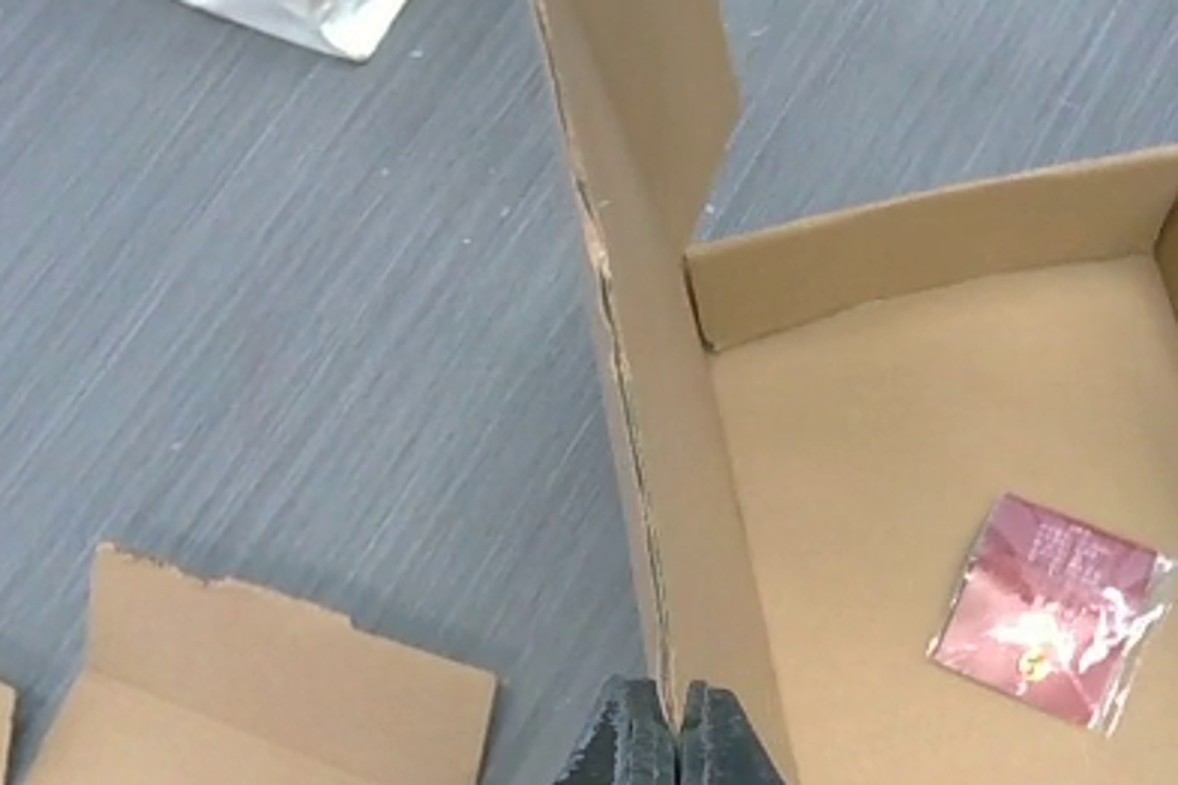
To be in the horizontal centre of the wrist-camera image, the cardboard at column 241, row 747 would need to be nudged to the right.
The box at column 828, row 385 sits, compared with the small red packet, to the left in the photo.
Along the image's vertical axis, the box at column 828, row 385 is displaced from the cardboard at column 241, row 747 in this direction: up.
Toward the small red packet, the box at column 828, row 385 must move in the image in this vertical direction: down.
